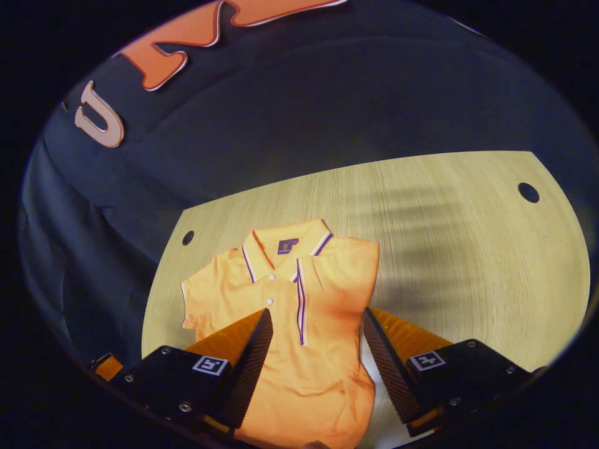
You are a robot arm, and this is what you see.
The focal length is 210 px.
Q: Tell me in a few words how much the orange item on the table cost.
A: Can't tell from the photo
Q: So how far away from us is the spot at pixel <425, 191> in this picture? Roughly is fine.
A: around 28 cm
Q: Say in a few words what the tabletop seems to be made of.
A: Light wood or wood laminate
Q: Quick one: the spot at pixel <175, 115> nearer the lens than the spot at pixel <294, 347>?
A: nope
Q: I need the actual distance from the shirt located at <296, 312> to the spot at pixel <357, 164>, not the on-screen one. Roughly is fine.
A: around 33 cm
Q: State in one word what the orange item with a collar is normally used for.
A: Wearing
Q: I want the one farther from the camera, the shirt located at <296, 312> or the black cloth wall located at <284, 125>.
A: the black cloth wall
